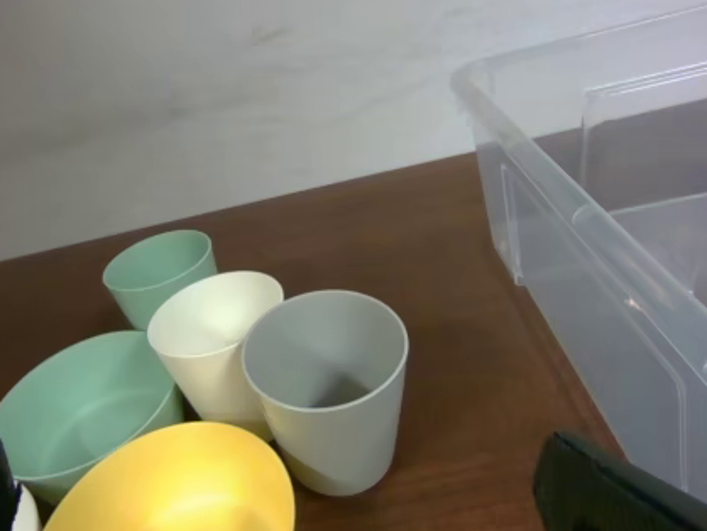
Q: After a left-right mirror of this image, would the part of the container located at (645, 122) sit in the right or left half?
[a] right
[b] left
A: b
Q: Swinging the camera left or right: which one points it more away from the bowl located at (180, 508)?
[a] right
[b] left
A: a
